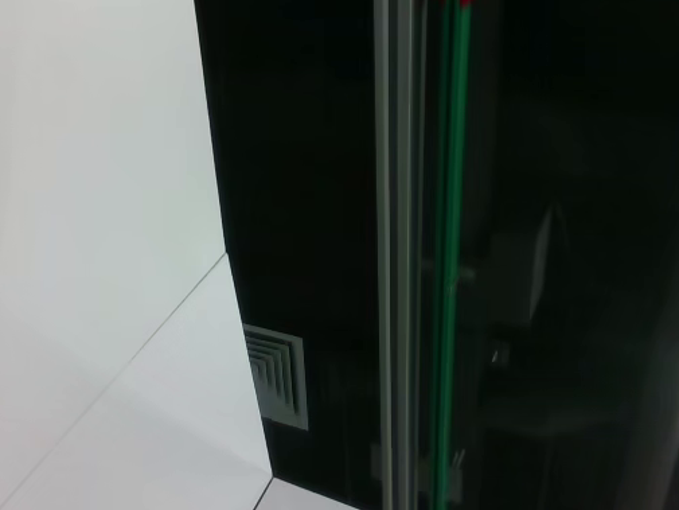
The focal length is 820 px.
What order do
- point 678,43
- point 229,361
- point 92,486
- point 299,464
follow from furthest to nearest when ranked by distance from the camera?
point 299,464 > point 678,43 > point 229,361 > point 92,486

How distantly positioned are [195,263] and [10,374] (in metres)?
0.282

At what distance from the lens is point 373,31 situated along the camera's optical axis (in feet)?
7.334

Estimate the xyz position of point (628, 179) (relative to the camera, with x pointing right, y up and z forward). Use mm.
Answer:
(829, 217, 2410)

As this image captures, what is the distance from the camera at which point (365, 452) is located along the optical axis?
309.3 cm

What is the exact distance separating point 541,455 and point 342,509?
81.45 inches

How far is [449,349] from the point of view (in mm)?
2838

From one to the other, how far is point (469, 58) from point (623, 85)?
41.9cm

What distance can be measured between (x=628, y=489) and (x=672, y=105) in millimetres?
1463

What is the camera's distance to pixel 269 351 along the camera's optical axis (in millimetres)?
2946

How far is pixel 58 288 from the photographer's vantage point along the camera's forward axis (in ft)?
2.213

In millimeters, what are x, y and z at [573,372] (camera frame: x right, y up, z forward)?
(786, -395, 2808)

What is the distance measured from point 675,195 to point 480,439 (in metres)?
1.196

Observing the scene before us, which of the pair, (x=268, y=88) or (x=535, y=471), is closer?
(x=268, y=88)

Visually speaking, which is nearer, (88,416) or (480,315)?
(88,416)

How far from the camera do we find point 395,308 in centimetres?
270.9

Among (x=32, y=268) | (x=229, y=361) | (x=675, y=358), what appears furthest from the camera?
(x=675, y=358)

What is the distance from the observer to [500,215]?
8.441ft

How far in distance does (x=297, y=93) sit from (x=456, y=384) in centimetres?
124.0

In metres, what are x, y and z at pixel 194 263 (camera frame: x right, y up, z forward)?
(-0.158, -0.009, 0.883)

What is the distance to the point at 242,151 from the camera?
2.540m

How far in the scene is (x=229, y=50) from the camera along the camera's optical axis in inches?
94.48

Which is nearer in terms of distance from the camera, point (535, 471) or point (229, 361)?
point (229, 361)
